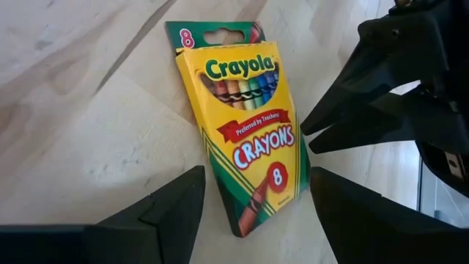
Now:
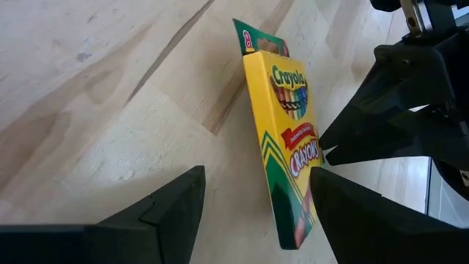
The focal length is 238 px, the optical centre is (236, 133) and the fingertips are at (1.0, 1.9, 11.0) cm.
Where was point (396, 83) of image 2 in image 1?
[383, 60]
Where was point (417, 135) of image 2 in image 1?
[406, 116]
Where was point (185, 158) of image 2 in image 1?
[162, 149]
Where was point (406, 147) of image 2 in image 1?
[395, 130]
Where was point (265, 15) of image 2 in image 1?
[244, 1]
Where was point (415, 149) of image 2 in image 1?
[405, 132]
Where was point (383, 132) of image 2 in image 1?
[368, 117]
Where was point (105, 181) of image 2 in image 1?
[74, 175]
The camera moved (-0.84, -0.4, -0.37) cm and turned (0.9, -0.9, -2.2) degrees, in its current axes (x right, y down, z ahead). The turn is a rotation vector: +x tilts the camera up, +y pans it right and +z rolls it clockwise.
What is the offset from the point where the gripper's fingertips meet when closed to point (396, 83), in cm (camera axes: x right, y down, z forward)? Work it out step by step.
In image 1: (383, 60)
Lens distortion: small, but the shift is too small to rely on once the turn is undone
Depth ≈ 13.2 cm
Right of the camera = (x - centre x) * depth / focal length = (396 - 236) * 13.2 / 238 = 8.9 cm
Down from the camera = (y - centre y) * depth / focal length = (83 - 133) * 13.2 / 238 = -2.8 cm
From the fingertips = (right, down, depth) - fingertips = (8.9, -2.8, 13.2) - (1.0, 1.9, 11.0) = (7.9, -4.7, 2.2) cm
Between the fingers? no
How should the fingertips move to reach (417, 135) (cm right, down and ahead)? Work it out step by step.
In image 1: (406, 116)
Lens distortion: small
With the camera's turn undone = (406, 116) rotated by (-0.9, 0.9, 2.2) degrees = (412, 126)
Disparity in y = 126 - 135 = -9 px, too small to triangulate
Depth ≈ 13.9 cm
Right of the camera = (x - centre x) * depth / focal length = (417 - 236) * 13.9 / 238 = 10.6 cm
Down from the camera = (y - centre y) * depth / focal length = (135 - 133) * 13.9 / 238 = 0.1 cm
From the fingertips = (right, down, depth) - fingertips = (10.6, 0.1, 13.9) - (1.0, 1.9, 11.0) = (9.6, -1.8, 2.9) cm
Between the fingers? no
